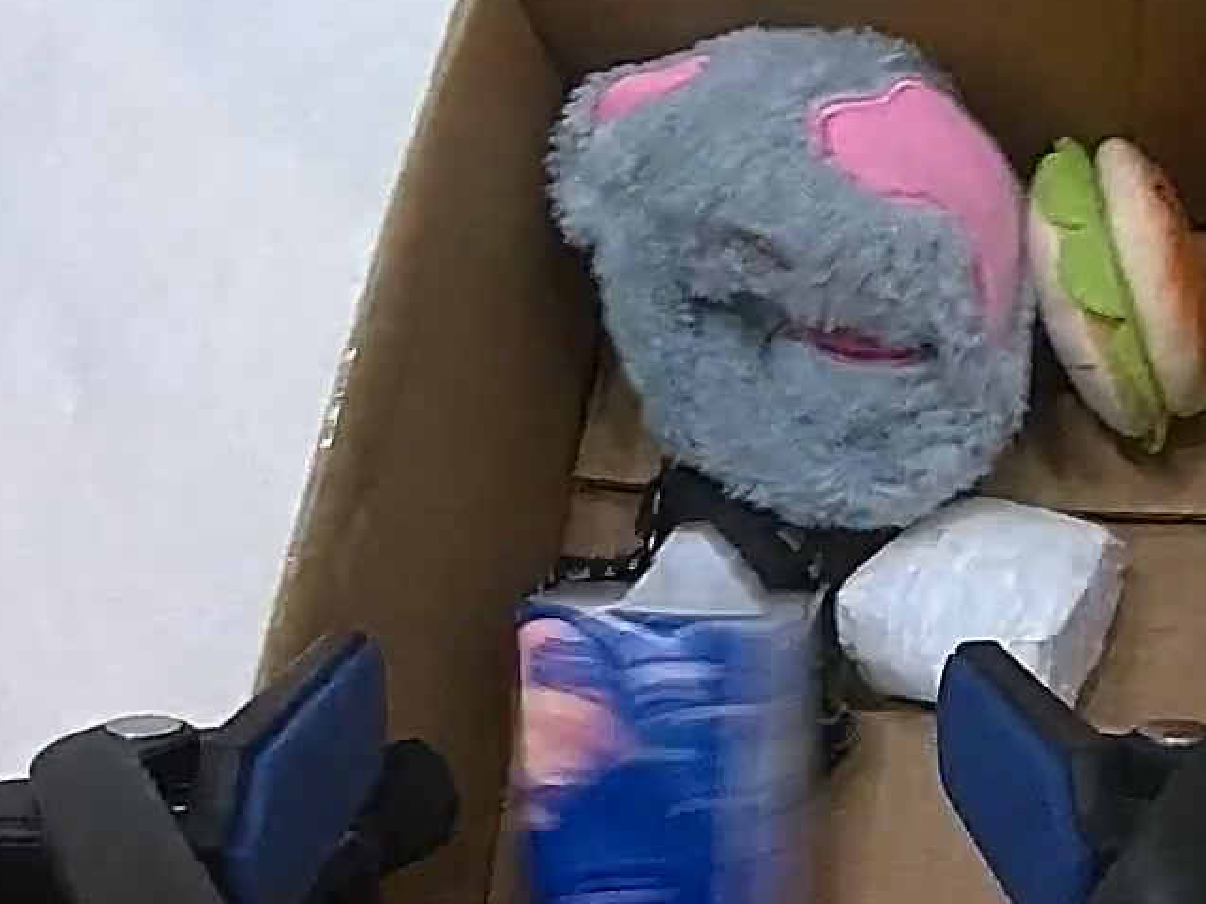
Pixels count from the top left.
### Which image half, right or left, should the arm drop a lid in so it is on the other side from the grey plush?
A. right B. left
B. left

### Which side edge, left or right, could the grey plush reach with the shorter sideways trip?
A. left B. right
B. right

